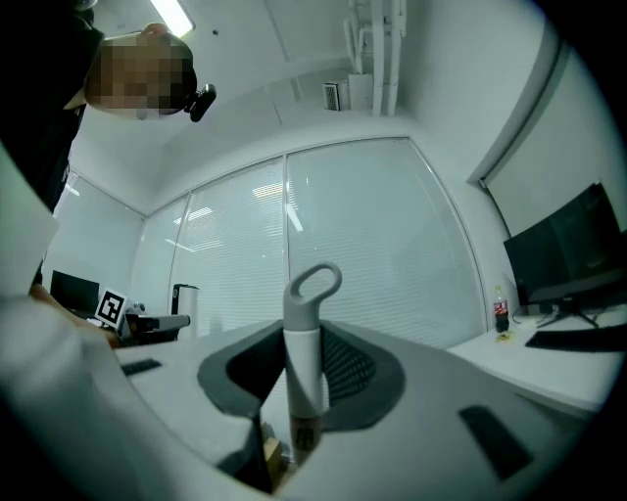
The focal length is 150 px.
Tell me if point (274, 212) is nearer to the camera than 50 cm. nope
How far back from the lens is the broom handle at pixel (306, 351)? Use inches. About 3.4 in.
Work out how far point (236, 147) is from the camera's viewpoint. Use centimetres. The camera is 141.3 cm from point (236, 147).
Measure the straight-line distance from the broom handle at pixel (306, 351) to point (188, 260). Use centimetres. Roughly 139.1 cm in a straight line.
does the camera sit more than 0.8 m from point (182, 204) yep
